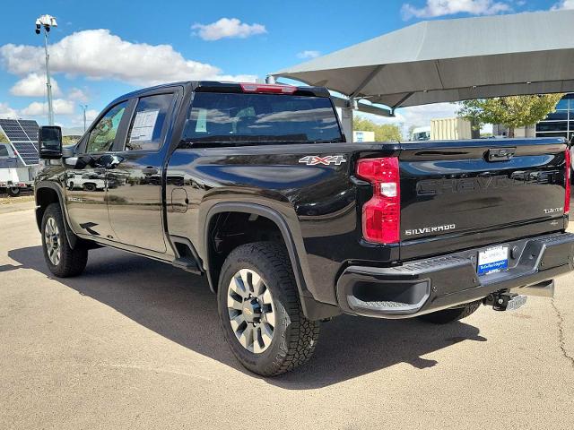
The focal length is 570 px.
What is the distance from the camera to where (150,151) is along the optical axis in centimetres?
462

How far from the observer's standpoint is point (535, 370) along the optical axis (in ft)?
12.1

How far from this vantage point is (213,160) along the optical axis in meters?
3.87

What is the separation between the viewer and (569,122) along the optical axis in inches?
1762

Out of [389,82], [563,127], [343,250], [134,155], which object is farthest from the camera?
[563,127]

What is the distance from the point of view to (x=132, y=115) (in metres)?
5.10

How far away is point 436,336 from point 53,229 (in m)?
4.46

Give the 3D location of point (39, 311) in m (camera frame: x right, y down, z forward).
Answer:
(-2.31, 0.90, 5.29)

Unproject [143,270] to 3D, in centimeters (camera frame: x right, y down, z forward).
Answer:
(-178, 69, 704)

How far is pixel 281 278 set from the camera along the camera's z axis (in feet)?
11.2

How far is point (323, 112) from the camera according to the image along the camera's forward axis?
5250 mm

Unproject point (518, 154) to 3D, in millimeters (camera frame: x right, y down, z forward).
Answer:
(1447, -378, 3531)

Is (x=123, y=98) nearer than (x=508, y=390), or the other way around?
(x=508, y=390)

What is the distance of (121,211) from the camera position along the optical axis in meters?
4.98

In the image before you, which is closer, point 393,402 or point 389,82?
point 393,402

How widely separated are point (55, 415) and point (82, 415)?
0.51 feet

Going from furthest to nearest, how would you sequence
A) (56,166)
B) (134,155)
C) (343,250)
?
1. (56,166)
2. (134,155)
3. (343,250)

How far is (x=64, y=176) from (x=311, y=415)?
4059 millimetres

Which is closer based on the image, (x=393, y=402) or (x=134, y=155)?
(x=393, y=402)

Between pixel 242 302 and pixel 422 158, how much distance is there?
4.98 ft

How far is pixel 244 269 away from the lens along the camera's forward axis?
367 cm

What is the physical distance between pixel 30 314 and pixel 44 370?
1519 mm

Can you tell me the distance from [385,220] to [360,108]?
20.5m
